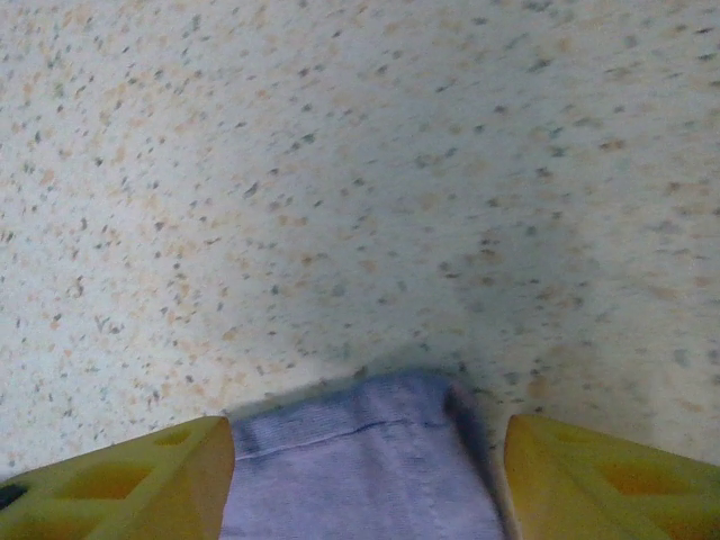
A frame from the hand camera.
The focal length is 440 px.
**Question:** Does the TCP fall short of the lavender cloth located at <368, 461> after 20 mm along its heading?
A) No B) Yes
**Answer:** A

